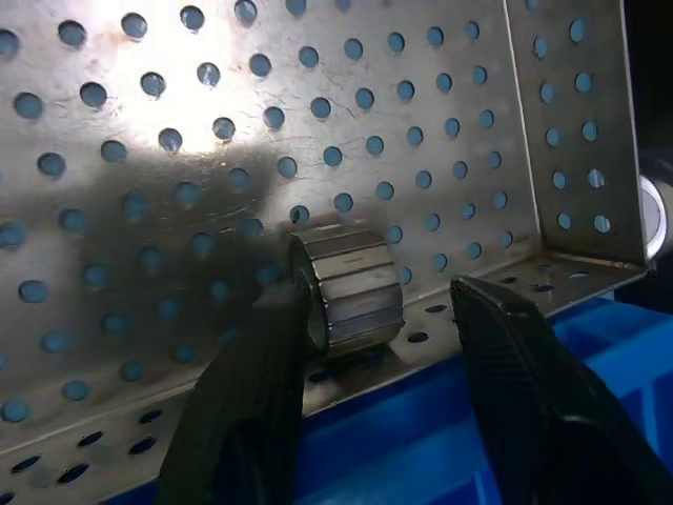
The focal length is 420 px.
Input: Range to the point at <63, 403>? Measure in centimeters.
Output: Approx. 11.4 cm
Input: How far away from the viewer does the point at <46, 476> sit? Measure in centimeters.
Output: Approx. 9.8 cm
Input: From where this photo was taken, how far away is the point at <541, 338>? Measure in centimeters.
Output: Approx. 7.3 cm
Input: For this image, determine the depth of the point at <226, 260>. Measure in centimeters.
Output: Approx. 12.5 cm
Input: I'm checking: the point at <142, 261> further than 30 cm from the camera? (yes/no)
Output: No
